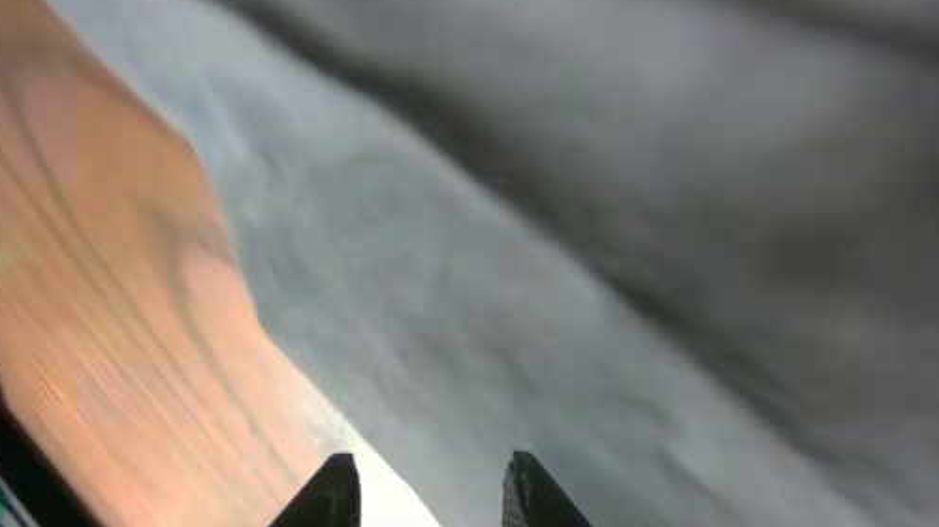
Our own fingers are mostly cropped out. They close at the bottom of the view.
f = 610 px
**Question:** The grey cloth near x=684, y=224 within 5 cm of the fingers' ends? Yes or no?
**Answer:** No

